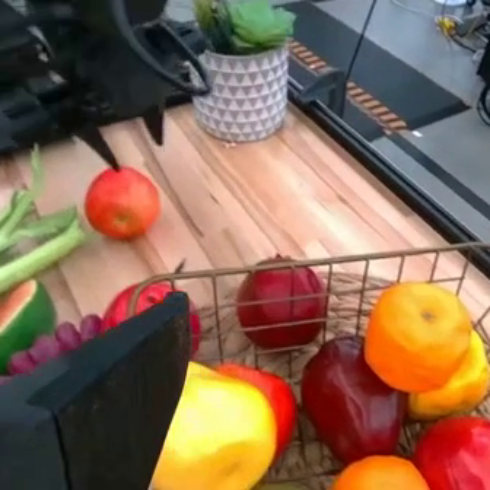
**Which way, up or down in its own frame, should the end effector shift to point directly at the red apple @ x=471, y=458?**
Down.

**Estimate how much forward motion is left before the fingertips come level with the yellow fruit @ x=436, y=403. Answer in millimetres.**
187 millimetres.

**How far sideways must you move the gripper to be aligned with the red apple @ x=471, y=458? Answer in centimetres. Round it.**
Right by 9 centimetres.

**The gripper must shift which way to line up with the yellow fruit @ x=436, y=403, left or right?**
Right.

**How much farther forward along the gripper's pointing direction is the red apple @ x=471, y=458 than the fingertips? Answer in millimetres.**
139 millimetres.

